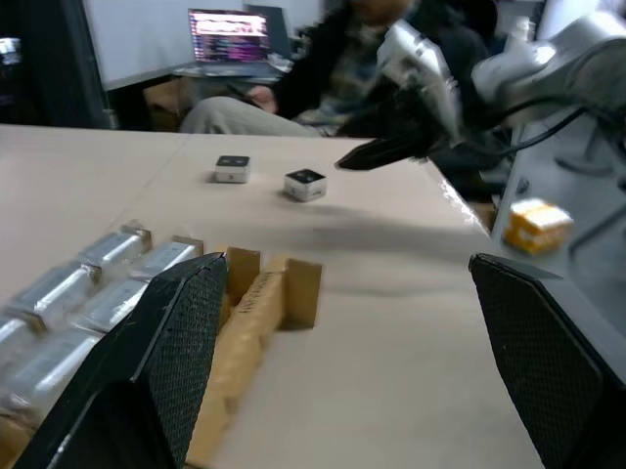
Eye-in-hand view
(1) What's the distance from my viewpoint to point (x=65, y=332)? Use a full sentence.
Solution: Point (x=65, y=332) sits 19.4 centimeters from the camera.
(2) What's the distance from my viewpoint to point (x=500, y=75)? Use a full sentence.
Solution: Point (x=500, y=75) sits 31.0 centimeters from the camera.
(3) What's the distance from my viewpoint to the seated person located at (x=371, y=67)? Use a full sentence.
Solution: The seated person located at (x=371, y=67) sits 92.1 centimeters from the camera.
